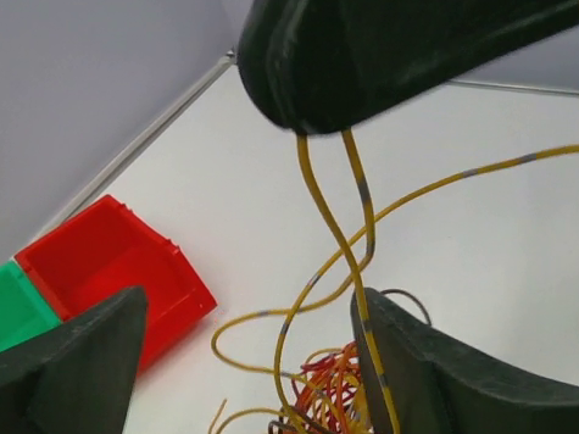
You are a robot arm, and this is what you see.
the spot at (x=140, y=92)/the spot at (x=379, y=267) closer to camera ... spot at (x=379, y=267)
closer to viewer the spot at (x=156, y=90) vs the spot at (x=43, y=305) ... spot at (x=43, y=305)
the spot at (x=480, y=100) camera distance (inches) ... 26
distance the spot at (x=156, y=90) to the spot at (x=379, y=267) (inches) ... 20
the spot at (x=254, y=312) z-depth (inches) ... 19
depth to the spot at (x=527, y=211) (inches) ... 20
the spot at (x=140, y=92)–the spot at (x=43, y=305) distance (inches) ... 17
